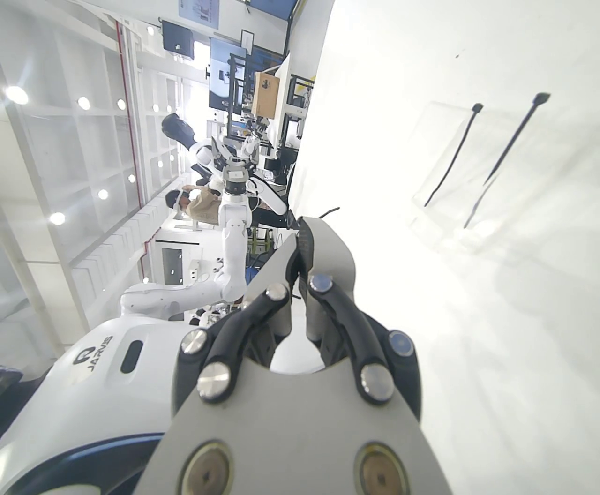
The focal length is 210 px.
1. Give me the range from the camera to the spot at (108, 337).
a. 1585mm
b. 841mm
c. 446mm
c. 446mm
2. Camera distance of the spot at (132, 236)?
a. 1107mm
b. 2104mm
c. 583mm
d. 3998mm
d. 3998mm
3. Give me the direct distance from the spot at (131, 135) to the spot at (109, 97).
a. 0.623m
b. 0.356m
a. 0.623m
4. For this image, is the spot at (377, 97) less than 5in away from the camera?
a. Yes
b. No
b. No
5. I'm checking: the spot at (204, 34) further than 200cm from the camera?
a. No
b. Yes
b. Yes
